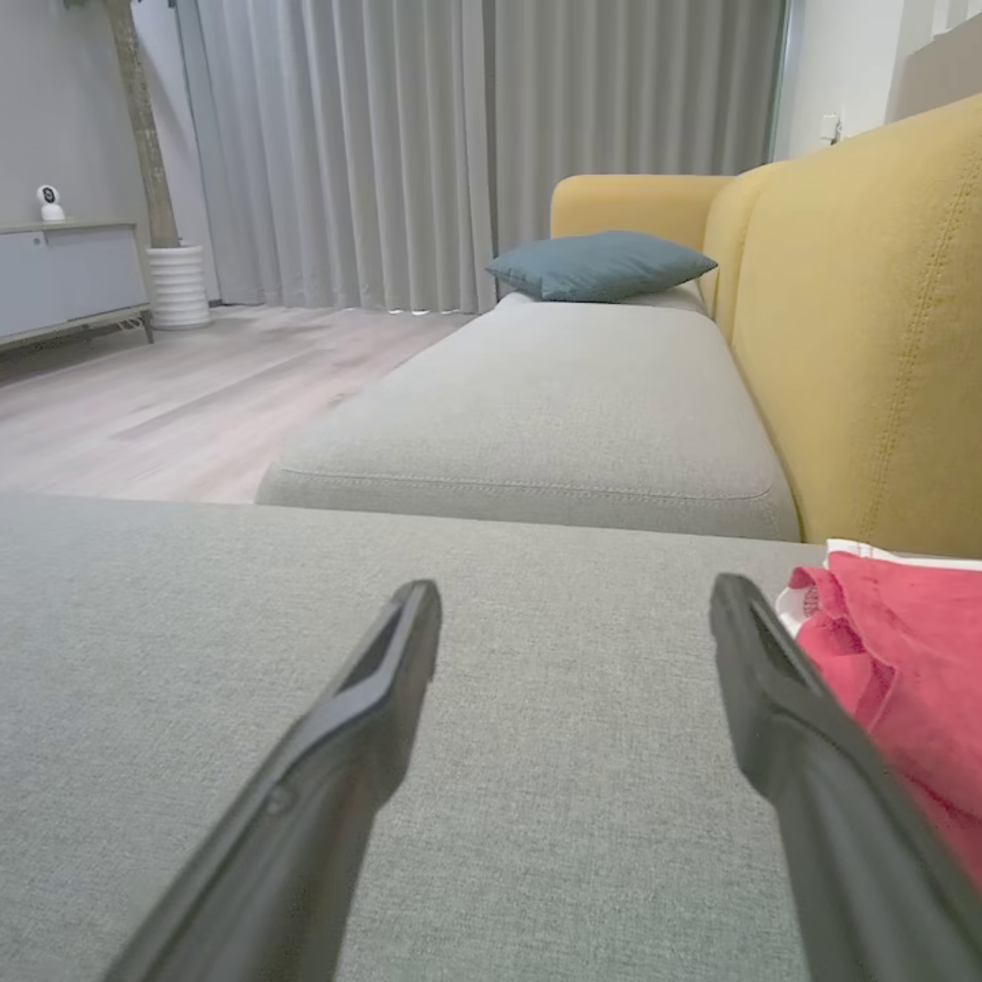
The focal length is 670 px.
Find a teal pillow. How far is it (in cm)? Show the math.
Pixel: (603, 268)
Opposite edges: (501, 280), (701, 255)
Size in pixels = √((701 − 501)² + (280 − 255)²) = 202 px
Actual size ≈ 53.3 cm
Depth = focal length × actual size ÷ size in pixels = 670 × 53.3 ÷ 202 = 176.8 cm
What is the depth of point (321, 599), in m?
0.364
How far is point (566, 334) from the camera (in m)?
1.161
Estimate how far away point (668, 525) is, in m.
0.638
